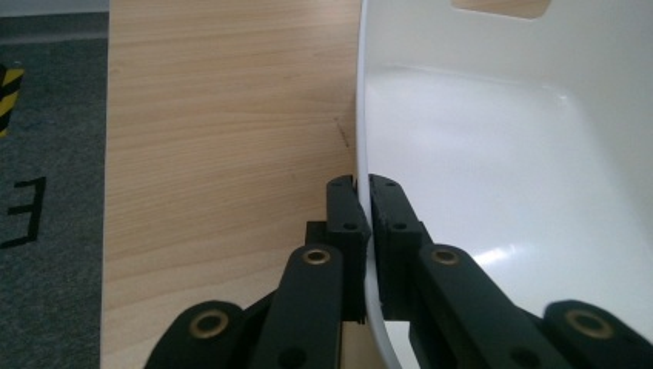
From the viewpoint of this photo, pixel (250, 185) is 7.9 inches away.
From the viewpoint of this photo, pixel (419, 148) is 9.1 inches away.
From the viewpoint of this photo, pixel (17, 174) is 35.1 inches away.
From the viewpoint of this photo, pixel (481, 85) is 10.9 inches away.
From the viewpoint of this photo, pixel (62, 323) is 27.5 inches away.
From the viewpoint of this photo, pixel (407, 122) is 9.6 inches away.
